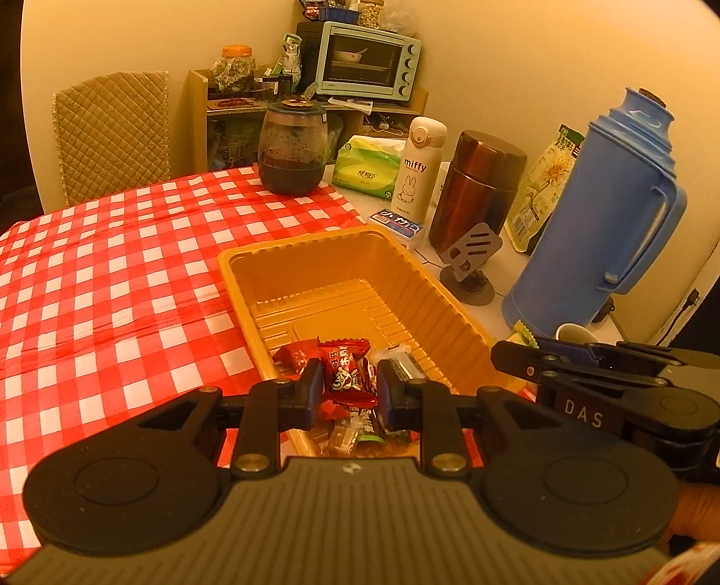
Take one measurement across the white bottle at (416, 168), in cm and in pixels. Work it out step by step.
Actual size ≈ 6.3 cm
Edge pixels: (400, 164), (437, 174)
Size in the image = sqrt((437 - 400)^2 + (174 - 164)^2) = 38 px
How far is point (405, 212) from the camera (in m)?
0.574
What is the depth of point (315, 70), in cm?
104.8
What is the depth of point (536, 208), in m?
0.561
